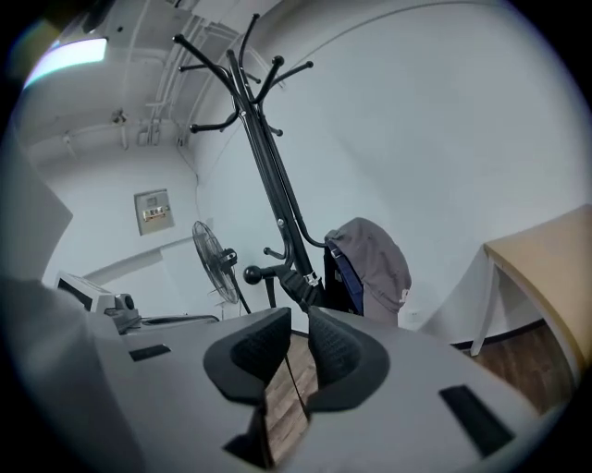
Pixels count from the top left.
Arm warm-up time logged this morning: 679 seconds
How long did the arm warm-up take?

The arm warm-up took 679 seconds.

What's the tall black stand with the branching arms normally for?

hanging coats and hats

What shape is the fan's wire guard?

round, like a disc

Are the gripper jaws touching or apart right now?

apart, with a gap between them

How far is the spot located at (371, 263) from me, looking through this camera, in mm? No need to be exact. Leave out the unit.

234

